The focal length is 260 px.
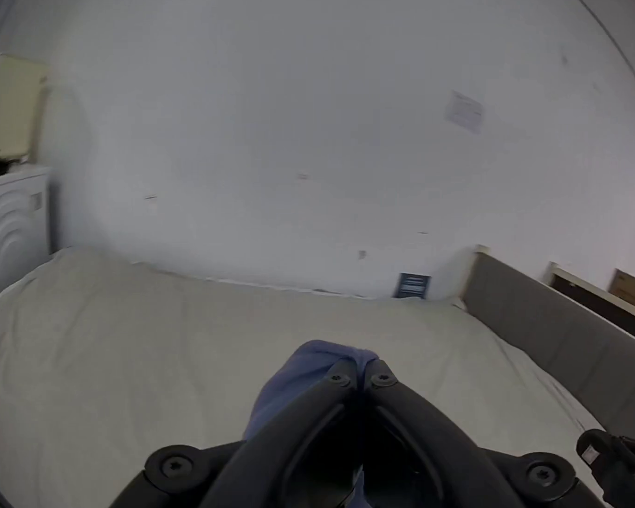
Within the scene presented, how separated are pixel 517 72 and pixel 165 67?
177.9cm

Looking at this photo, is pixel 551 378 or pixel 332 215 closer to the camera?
pixel 551 378

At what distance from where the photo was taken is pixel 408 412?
0.067 metres

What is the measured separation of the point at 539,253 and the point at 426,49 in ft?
4.743

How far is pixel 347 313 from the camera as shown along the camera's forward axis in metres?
1.008

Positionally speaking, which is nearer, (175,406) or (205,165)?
(175,406)

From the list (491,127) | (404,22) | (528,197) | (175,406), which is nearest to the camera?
(175,406)

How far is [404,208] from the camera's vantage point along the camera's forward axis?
1146 mm

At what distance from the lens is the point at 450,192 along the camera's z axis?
1.142m

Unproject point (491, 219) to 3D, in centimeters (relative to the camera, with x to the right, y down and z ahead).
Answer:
(93.7, -18.4, 121.0)

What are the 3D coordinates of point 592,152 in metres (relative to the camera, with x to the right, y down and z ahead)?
(1.995, -0.762, 1.109)

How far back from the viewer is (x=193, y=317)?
763mm

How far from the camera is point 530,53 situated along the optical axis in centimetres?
88.3

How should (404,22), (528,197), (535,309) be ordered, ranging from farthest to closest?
(528,197)
(404,22)
(535,309)

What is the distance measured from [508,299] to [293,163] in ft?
3.511

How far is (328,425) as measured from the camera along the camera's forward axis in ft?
0.228

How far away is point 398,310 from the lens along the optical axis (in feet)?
3.606

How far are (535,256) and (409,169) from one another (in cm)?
112.9

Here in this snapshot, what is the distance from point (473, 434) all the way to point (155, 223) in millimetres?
1361

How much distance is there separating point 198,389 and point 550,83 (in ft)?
7.230

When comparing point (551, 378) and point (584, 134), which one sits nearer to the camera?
point (551, 378)

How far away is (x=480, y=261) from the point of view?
114.2 centimetres

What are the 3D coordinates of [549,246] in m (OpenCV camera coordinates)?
(1.567, -0.037, 1.322)
